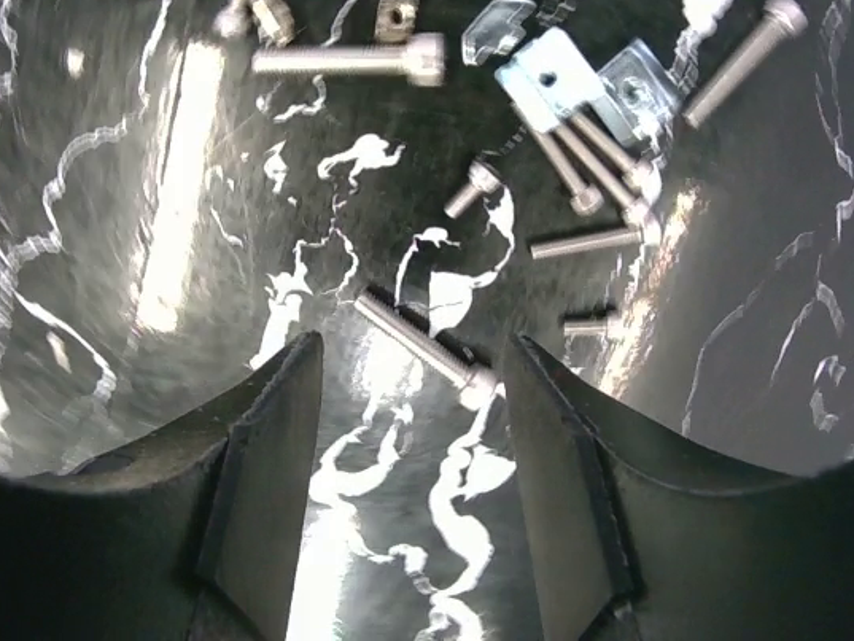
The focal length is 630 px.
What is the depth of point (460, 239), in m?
0.18
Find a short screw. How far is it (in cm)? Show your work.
Position in the image: (484, 180)
Endpoints: (460, 214), (490, 167)
Span in pixels = √((490 - 460)² + (214 - 167)²) = 56 px
Physical span ≈ 1.6 cm
Depth = focal length · physical span / span in pixels = 630 · 1.6 / 56 = 18.0 cm
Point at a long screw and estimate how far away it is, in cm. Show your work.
Position in the image: (463, 374)
Endpoints: (354, 301), (488, 387)
Span in pixels = √((488 - 354)² + (387 - 301)²) = 159 px
Physical span ≈ 4.9 cm
Depth = focal length · physical span / span in pixels = 630 · 4.9 / 159 = 19.4 cm
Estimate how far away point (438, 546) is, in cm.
21.4
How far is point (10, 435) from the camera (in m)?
0.20
